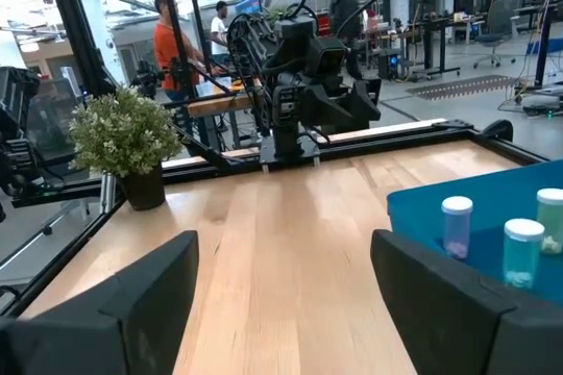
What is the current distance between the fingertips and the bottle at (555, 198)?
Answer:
approximately 345mm
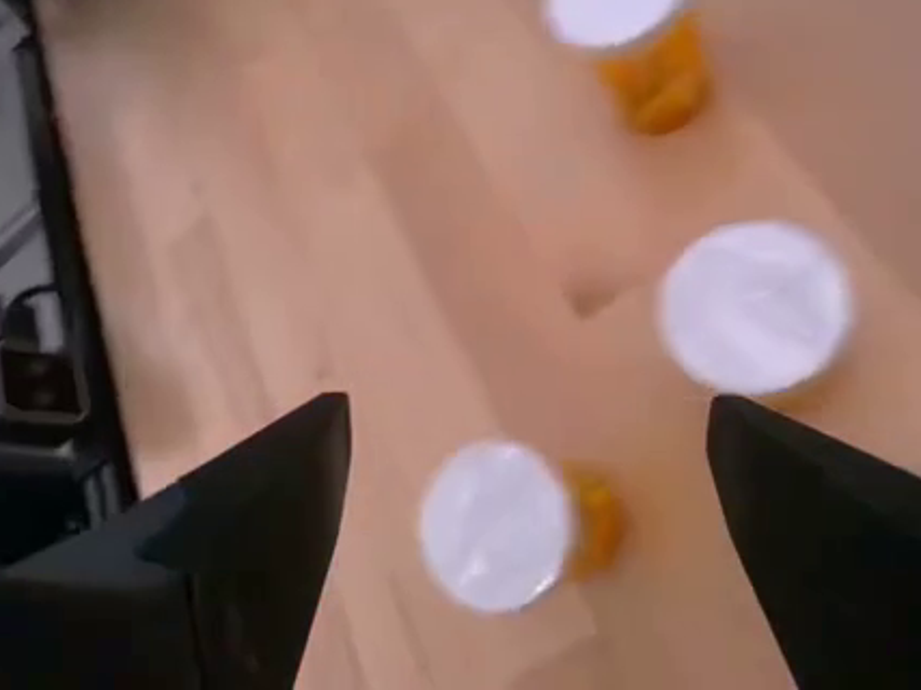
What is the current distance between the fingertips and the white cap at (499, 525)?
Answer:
approximately 89mm
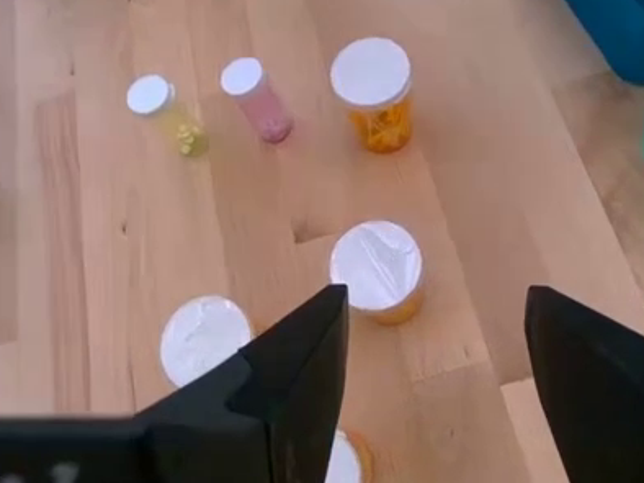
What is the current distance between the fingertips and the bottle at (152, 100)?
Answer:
approximately 272mm
